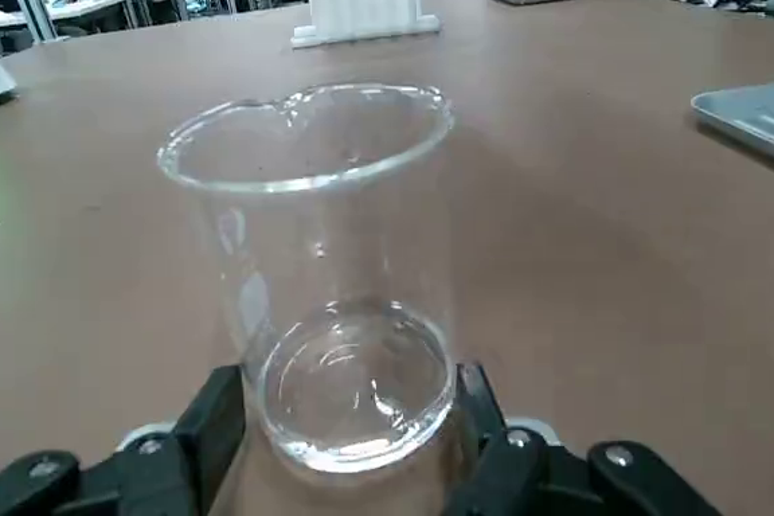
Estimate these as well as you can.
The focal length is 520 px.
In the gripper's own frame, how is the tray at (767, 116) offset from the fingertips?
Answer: 10.3 in right; 3.3 in up; 7.8 in forward
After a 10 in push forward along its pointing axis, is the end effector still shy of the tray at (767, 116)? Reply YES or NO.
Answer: NO
